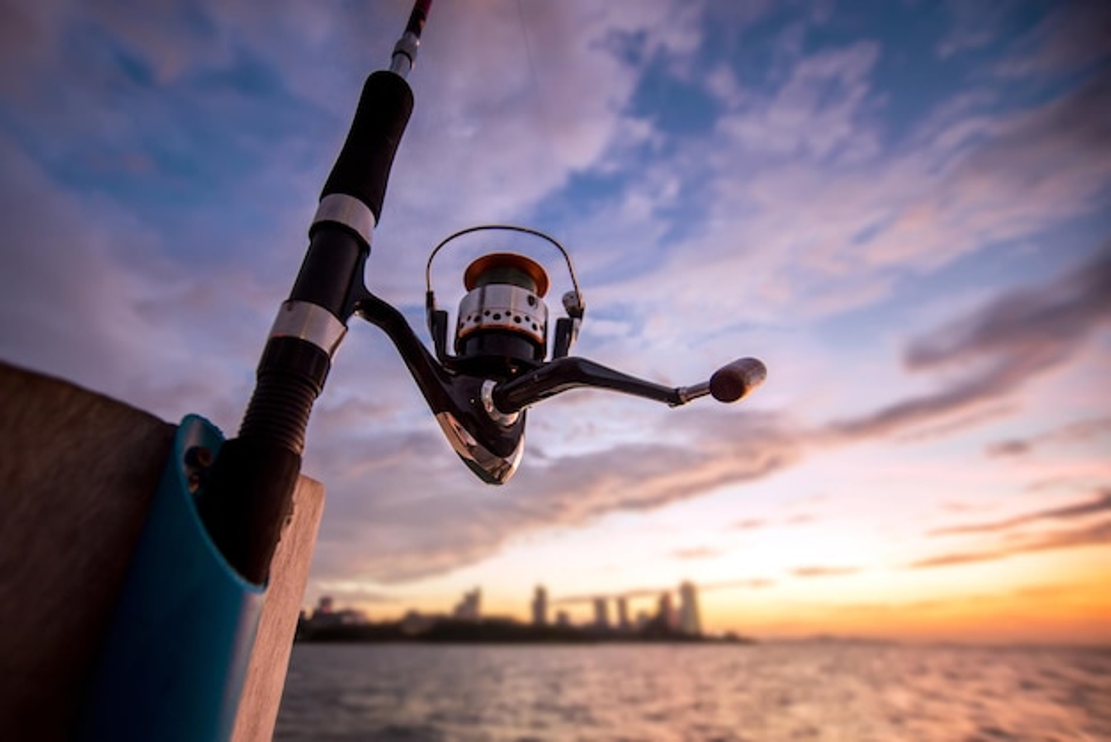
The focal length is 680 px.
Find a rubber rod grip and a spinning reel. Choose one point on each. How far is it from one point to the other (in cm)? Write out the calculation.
Rubber rod grip: at (373, 141), depth ~ 28.7 cm
Spinning reel: at (515, 355), depth ~ 33.9 cm
Offset in the image plane ~ 10.6 cm
Depth offset = 33.9 - 28.7 = 5.2 cm
Distance = sqrt(offset in the image plane**2 + depth offset**2) = sqrt(10.6**2 + 5.2**2) = 11.8 cm
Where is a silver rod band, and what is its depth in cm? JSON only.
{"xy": [309, 325], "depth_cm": 22.9}
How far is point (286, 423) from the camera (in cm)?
21.0
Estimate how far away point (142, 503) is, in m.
0.181
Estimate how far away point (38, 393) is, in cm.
16.5
